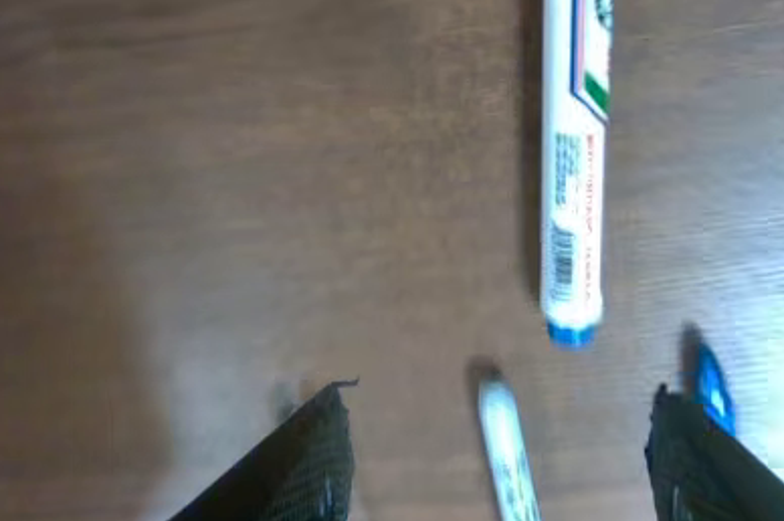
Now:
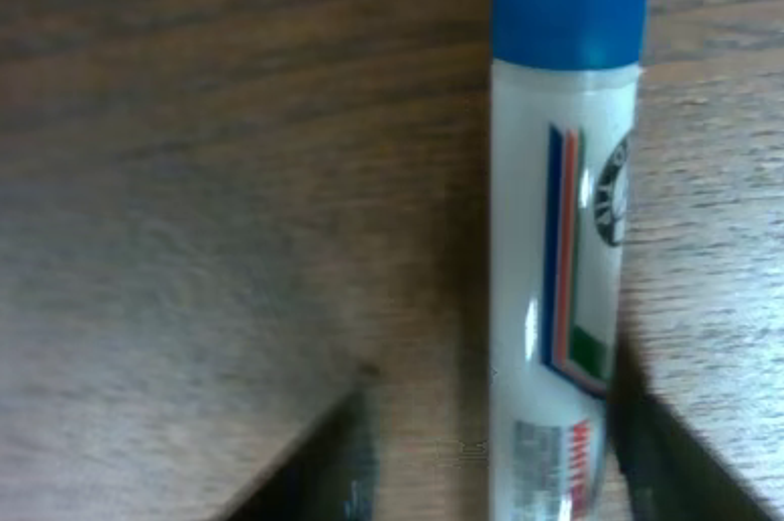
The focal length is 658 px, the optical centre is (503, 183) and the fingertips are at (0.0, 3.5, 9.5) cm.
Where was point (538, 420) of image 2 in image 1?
[568, 131]
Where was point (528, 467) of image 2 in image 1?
[563, 163]
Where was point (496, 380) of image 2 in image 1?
[545, 108]
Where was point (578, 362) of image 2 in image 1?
[589, 93]
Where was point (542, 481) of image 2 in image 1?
[571, 171]
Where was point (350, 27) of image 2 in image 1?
out of view
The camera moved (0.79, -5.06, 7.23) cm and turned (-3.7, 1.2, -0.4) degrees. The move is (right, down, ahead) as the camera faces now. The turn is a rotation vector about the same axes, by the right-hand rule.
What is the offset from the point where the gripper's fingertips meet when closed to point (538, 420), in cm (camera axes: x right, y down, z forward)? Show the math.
Match in image 1: (568, 131)
Lens distortion: small
With the camera's turn undone = (568, 131) rotated by (3.7, -1.2, 0.4) degrees = (555, 89)
Shift in y = 89 - 420 = -331 px
Pixels from centre = 89 - 183 = -94 px
Depth = (focal length * move down - pixels from centre * move ahead) / shift = (658 * (-5.06) - (-94) * 7.23) / (-331) = (-3329.48 - (-679.62)) / (-331) = -2649.86 / (-331) = 8.0 cm
Right of the camera = (x - centre x) * depth / focal length = (538 - 503) * 8.0 / 658 = 0.4 cm
Down from the camera = (y - centre y) * depth / focal length = (420 - 183) * 8.0 / 658 = 2.9 cm
Offset = (right, down, depth) - fingertips = (0.4, 2.9, 8.0) - (0.0, 3.5, 9.5) = (0.4, -0.6, -1.5) cm
Is that point where the fingertips would close? maybe
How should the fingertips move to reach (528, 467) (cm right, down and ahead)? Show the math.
Match in image 1: (563, 163)
Lens distortion: small
With the camera's turn undone = (563, 163) rotated by (3.7, -1.2, 0.4) degrees = (550, 121)
Shift in y = 121 - 467 = -346 px
Pixels from centre = 121 - 183 = -62 px
Depth = (focal length * move down - pixels from centre * move ahead) / shift = (658 * (-5.06) - (-62) * 7.23) / (-346) = (-3329.48 - (-448.26)) / (-346) = -2881.22 / (-346) = 8.3 cm
Right of the camera = (x - centre x) * depth / focal length = (528 - 503) * 8.3 / 658 = 0.3 cm
Down from the camera = (y - centre y) * depth / focal length = (467 - 183) * 8.3 / 658 = 3.6 cm
Offset = (right, down, depth) - fingertips = (0.3, 3.6, 8.3) - (0.0, 3.5, 9.5) = (0.3, 0.1, -1.2) cm
Is that point where the fingertips would close? yes
